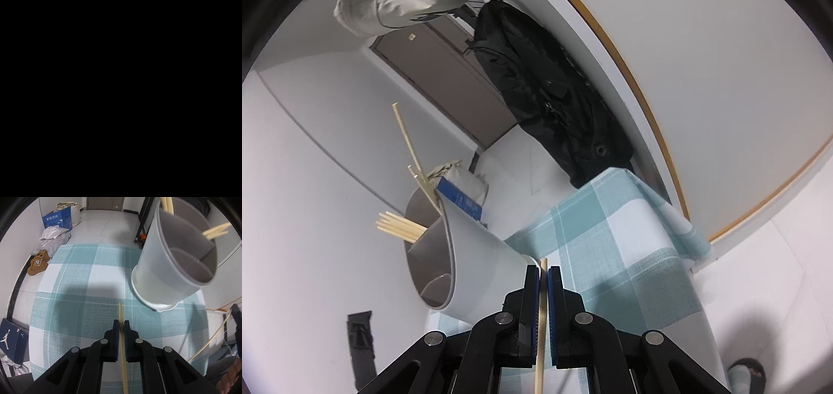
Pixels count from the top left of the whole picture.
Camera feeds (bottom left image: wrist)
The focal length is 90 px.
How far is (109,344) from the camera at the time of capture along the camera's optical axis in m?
0.075

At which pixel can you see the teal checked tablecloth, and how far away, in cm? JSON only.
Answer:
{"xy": [84, 282], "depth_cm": 16.8}

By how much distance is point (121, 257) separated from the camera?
0.208m

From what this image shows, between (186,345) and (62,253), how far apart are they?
14.70 inches

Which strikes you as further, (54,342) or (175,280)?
(54,342)

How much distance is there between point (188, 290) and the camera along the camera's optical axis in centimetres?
9.1

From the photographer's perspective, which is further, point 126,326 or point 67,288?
point 67,288

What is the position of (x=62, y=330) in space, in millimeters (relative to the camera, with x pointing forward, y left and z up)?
(128, 97, -50)

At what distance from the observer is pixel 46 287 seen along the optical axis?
147 millimetres

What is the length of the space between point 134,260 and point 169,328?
0.173m

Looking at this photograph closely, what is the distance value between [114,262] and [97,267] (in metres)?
0.041

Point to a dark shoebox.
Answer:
(12,339)

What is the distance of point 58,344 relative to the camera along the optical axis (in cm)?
11.7

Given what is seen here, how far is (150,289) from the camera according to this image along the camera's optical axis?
0.132 m

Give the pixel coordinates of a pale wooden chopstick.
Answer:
(120, 312)

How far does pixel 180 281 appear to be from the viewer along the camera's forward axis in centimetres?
8.4

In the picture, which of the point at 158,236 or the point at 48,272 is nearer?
the point at 158,236

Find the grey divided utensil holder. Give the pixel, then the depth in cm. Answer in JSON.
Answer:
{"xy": [173, 269], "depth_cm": 7.8}

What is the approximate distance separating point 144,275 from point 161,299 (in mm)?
46

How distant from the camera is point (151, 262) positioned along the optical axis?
102 mm

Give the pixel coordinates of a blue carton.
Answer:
(57,221)

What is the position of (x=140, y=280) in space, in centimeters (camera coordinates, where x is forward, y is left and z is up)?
(14.6, -3.1, 3.3)
